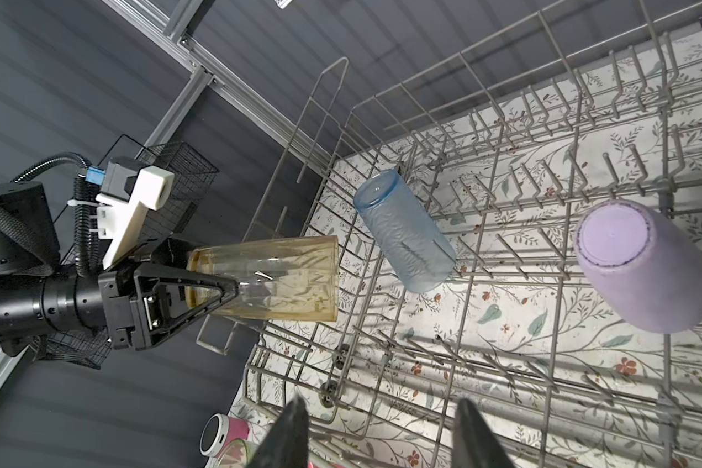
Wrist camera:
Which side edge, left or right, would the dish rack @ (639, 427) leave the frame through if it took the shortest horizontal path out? Right
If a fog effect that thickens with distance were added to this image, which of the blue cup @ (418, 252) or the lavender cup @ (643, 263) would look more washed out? The blue cup
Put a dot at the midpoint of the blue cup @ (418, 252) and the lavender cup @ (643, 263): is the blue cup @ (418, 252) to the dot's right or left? Left
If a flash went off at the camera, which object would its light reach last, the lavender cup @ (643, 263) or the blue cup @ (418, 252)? The blue cup
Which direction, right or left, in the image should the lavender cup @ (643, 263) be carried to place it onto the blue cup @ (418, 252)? Left
